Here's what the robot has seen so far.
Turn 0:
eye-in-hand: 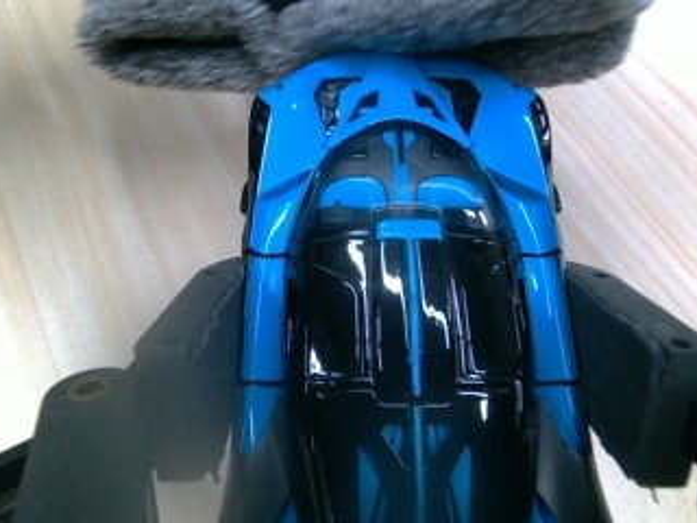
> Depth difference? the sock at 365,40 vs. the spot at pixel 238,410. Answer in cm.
Roughly 2.3cm farther from the camera.
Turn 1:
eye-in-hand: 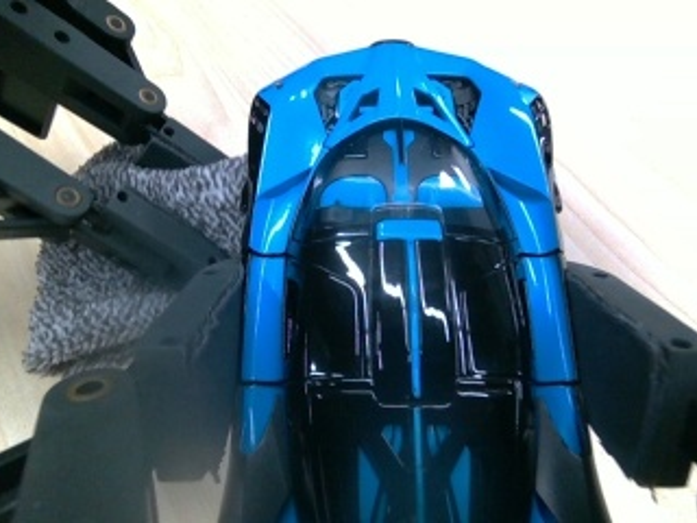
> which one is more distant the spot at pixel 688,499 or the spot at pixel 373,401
Looks like the spot at pixel 688,499.
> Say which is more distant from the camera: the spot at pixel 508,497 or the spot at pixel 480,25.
The spot at pixel 480,25, it's more distant.
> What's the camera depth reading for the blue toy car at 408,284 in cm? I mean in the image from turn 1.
About 7.9cm from the camera.
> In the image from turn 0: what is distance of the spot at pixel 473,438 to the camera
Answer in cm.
The depth is 7.3cm.
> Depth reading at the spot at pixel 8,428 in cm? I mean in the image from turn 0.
I'd say 15.2cm.
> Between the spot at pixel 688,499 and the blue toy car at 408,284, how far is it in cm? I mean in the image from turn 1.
About 16.1cm, straight-line.
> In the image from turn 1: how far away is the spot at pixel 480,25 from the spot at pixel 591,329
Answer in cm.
Looks like 24.7cm.
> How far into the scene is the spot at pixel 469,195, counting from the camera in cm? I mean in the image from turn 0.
The spot at pixel 469,195 sits about 8.4cm away.
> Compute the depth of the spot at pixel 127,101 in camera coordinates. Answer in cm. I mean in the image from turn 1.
I'd estimate 12.7cm.
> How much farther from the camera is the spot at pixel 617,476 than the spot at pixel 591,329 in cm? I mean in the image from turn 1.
Close to 9.1cm.
